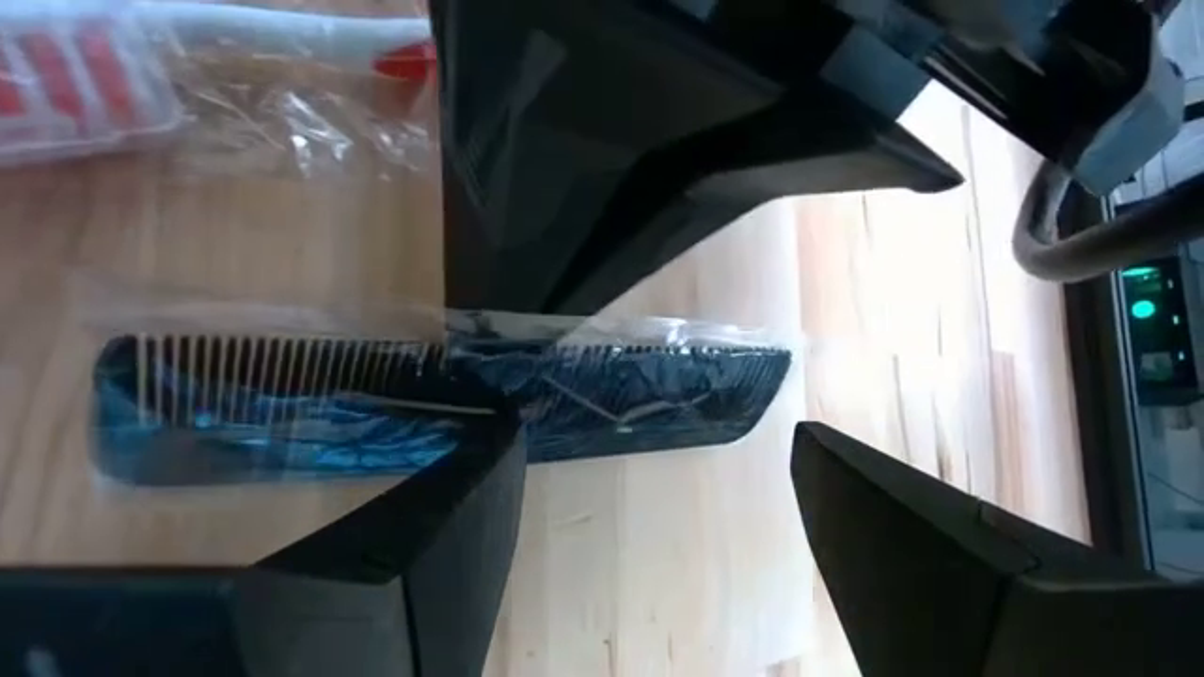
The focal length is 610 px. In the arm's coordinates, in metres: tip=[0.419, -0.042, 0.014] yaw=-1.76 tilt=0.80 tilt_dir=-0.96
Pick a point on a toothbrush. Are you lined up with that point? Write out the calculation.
Toothbrush: at (382, 46)
Going straight down, the gripper lands at: (596, 445)
Gap right in the picture ≈ -0.047 m
Gap up in the picture ≈ 0.072 m
Picture right, in the arm's axes = (cos(yaw), sin(yaw)) = (cos(-1.76), sin(-1.76)) = (-0.188, -0.982)
Picture up, in the arm's axes = (-sin(yaw), cos(yaw)) = (0.982, -0.188)
Move = gap right * picture right + gap up * picture up = -0.047 * (-0.188, -0.982) + 0.072 * (0.982, -0.188) = (0.080, 0.033) m
New position = tip + move = (0.419, -0.042) + (0.080, 0.033) = (0.499, -0.009) m
Length of the move = sqrt(0.080^2 + 0.033^2) = 0.087 m
Lined up (within 0.02 m)? 0.087 >= 0.02, so no
